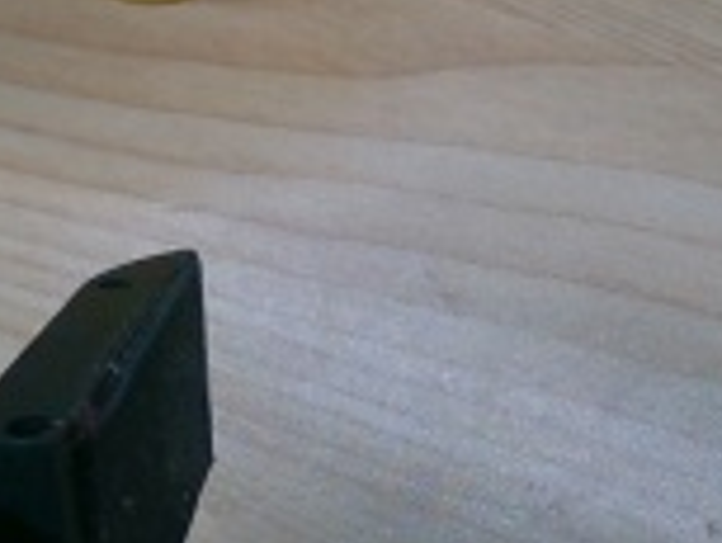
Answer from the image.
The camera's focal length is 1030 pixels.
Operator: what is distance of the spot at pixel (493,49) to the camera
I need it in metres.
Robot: 0.169 m
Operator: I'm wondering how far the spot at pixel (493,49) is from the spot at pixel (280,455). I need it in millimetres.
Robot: 77 mm
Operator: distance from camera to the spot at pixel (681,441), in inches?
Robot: 5.1 in
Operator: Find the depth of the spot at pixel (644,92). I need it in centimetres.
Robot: 16.2 cm
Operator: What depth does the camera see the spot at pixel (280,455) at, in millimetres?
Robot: 134 mm
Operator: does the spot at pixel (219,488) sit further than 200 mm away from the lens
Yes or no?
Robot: No
